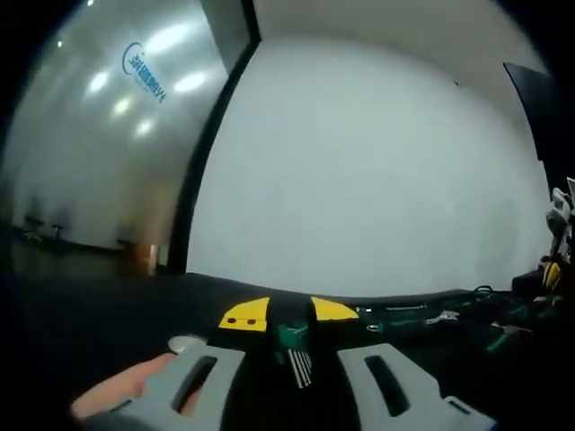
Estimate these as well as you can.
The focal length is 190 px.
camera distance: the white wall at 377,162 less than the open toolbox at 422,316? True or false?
false

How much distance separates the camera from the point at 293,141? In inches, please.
approximately 28.1 inches

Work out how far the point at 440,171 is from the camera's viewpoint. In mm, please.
approximately 672 millimeters

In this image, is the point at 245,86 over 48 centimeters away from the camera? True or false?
true

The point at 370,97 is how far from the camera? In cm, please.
approximately 75.8 centimeters

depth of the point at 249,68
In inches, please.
approximately 32.8 inches

